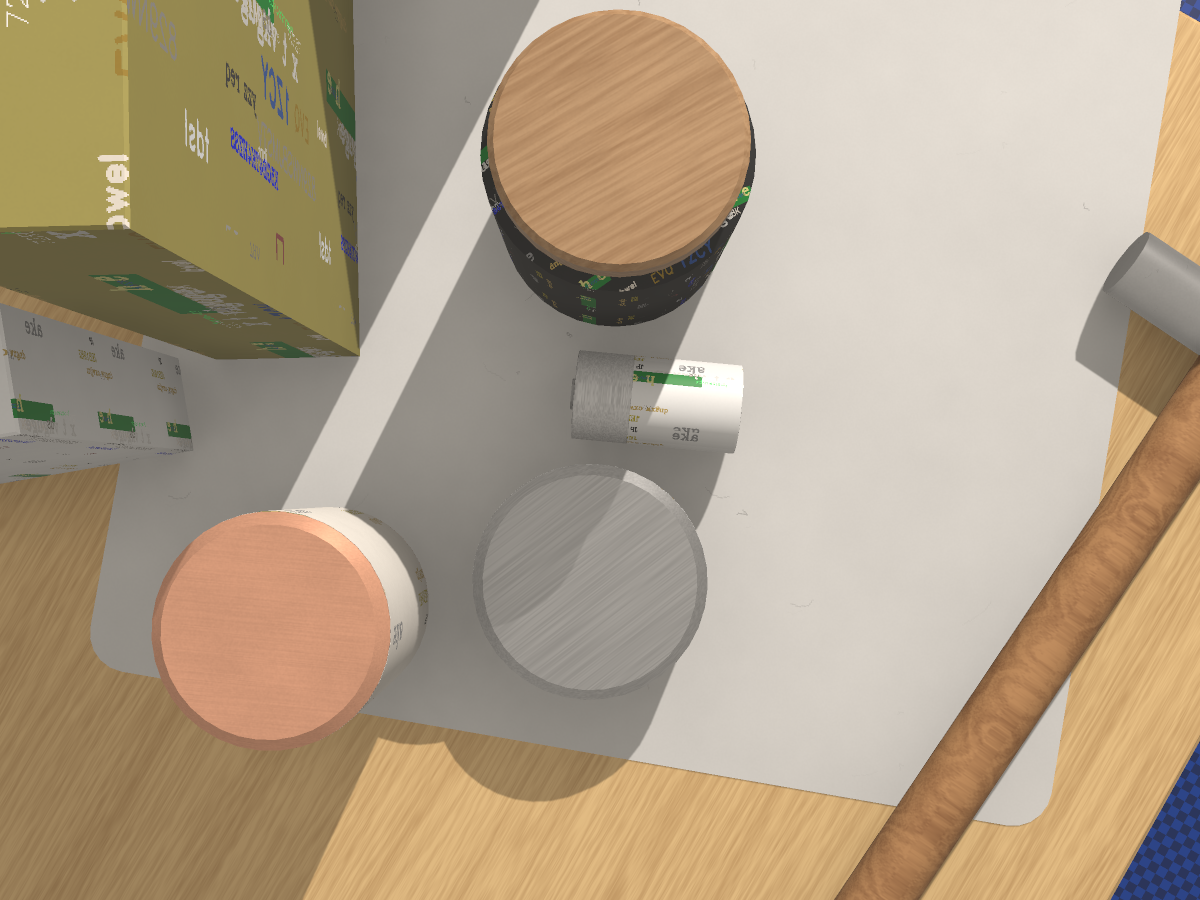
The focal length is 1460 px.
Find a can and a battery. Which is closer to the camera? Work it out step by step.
Can: pixel (287, 623), depth ~ 44.8 cm
Battery: pixel (656, 401), depth ~ 52.7 cm
Compare the depths: 44.8 < 52.7
Closer to the camera: can
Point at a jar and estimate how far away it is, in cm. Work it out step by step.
Position in the image: (617, 165)
Edges: (490, 103), (735, 226)
Apparent span = sqrt((735 - 490)**2 + (226 - 103)**2) = 274 px
True span ~ 8.4 cm
Depth = focal length * true span / apparent span = 1460 * 8.4 / 274 = 44.8 cm
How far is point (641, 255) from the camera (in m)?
0.437
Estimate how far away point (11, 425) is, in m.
0.391
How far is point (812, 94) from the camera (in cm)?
56.3
